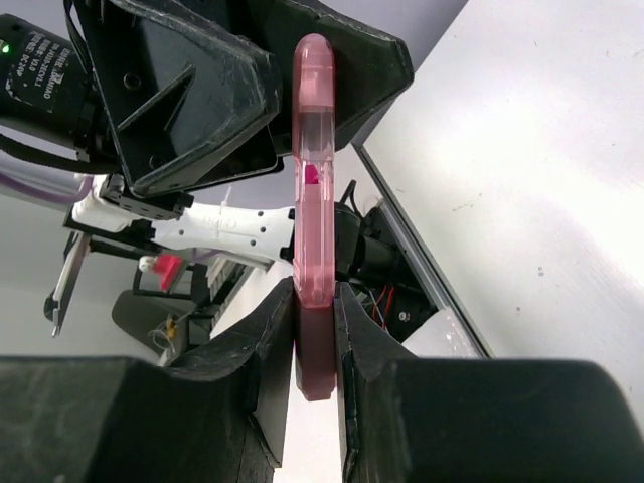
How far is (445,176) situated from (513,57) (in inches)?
6.23

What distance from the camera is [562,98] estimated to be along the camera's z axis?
1.298 feet

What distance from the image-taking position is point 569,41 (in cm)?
41.0

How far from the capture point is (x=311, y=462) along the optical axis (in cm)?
52.7

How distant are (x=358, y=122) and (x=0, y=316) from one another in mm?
2664

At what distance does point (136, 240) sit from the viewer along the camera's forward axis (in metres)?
0.49

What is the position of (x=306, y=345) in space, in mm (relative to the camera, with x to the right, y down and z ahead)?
(-7, 32, 120)

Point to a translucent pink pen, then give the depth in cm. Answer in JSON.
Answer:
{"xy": [313, 181], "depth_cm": 11.7}

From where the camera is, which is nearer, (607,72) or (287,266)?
(607,72)

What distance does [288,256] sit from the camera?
1.422 ft

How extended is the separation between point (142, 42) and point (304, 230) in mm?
91

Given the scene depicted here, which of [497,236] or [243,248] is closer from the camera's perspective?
[497,236]

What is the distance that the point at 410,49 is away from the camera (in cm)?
63.4

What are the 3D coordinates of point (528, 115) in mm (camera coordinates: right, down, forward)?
(214, -133, 423)

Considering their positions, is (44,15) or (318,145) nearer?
(318,145)

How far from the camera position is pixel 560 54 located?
1.353ft

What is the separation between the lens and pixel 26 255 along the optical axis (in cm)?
210.5

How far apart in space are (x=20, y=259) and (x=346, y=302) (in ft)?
8.57
